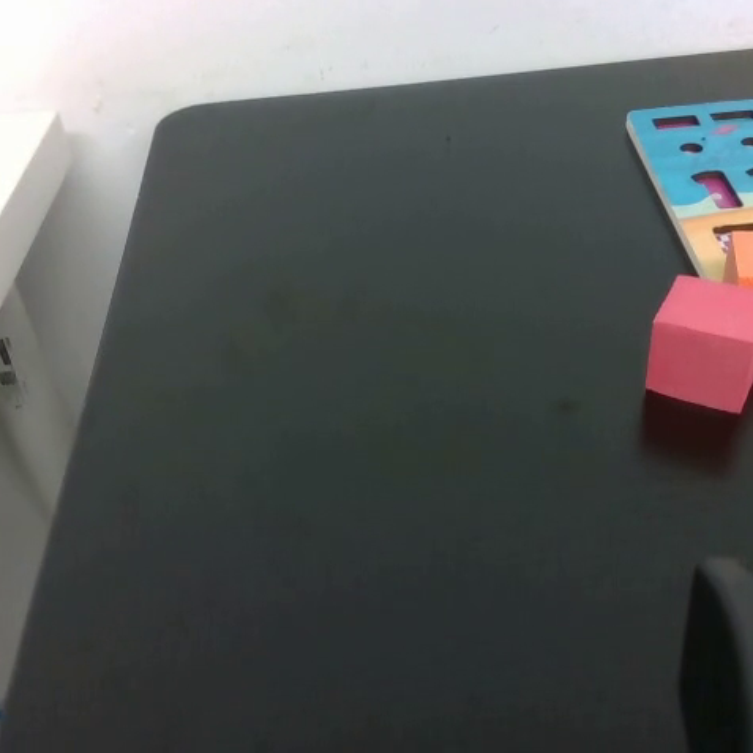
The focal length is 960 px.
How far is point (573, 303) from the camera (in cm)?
39.3
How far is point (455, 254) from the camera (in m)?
0.43
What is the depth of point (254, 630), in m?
0.28
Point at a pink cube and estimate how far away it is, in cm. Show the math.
Position in the image: (711, 325)
Endpoints: (692, 401), (721, 283)
Apparent size = √((721 - 692)² + (401 - 283)²) = 122 px
True size ≈ 4.2 cm
Distance = focal length × true size / apparent size = 960 × 4.2 / 122 = 33.0 cm
